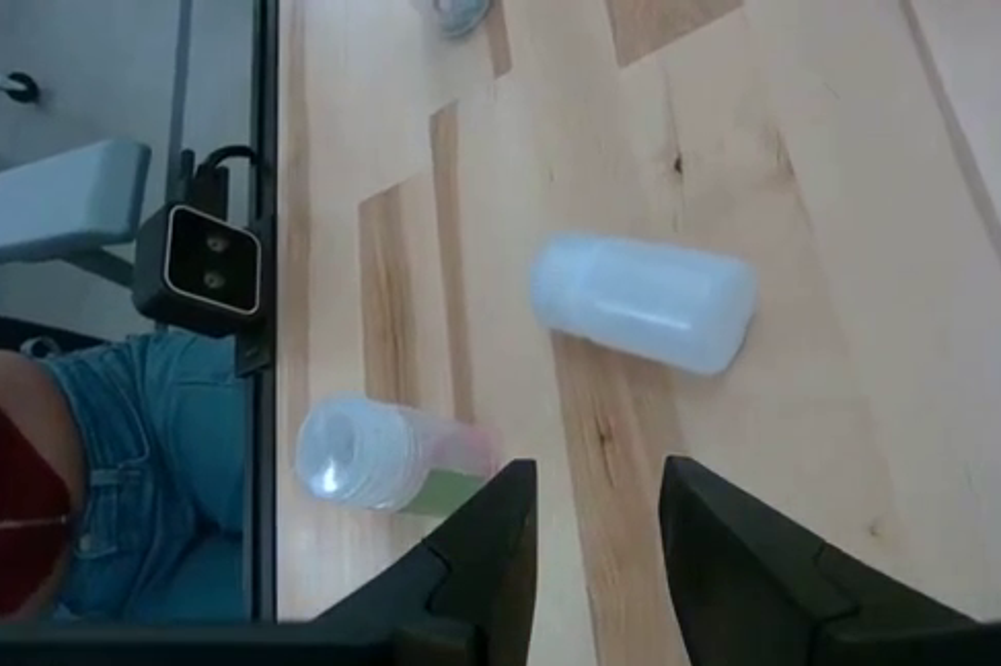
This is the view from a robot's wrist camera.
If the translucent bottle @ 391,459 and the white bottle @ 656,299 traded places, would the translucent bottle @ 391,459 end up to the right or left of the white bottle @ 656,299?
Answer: Right
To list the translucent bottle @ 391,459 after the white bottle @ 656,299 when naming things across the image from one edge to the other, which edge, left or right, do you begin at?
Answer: Right
